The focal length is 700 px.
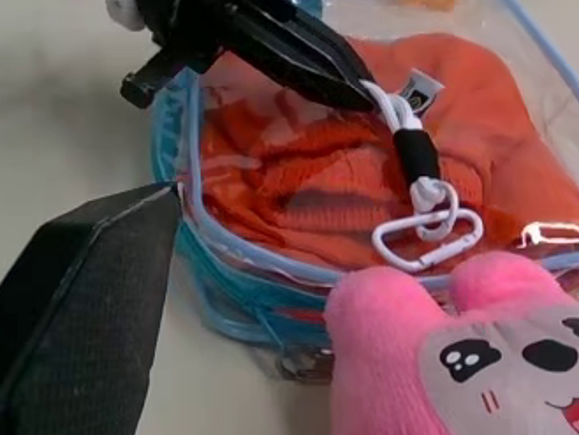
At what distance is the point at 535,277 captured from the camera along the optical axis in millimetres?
203

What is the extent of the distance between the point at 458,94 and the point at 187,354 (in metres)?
0.18

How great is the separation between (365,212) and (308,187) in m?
0.03

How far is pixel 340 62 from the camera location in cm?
29.4

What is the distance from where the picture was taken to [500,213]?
0.27 metres

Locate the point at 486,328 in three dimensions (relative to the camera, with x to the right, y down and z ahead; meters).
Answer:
(0.050, 0.028, 0.176)

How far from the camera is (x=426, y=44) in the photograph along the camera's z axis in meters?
0.38

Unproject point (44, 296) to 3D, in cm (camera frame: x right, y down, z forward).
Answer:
(-2.2, 0.7, 6.7)

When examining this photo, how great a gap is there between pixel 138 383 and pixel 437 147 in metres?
0.23

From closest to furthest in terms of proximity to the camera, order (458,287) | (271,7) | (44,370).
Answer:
(44,370), (458,287), (271,7)

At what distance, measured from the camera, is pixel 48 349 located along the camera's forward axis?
2.52 inches

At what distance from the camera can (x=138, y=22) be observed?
11.43 inches

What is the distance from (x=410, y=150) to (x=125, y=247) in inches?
7.90

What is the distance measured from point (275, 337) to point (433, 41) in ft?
0.72

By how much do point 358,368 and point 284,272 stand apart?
0.06 meters

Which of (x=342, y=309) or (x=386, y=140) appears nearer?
(x=342, y=309)

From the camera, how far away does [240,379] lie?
23.5 centimetres

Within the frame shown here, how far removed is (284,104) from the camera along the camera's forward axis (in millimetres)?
315

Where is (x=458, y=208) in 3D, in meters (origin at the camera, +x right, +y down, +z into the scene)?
(0.064, -0.003, 0.260)

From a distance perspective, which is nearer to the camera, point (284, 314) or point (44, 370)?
point (44, 370)

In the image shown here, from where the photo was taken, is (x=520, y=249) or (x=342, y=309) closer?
(x=342, y=309)

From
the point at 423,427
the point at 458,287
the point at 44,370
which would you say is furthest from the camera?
the point at 458,287

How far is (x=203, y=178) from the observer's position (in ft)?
0.90
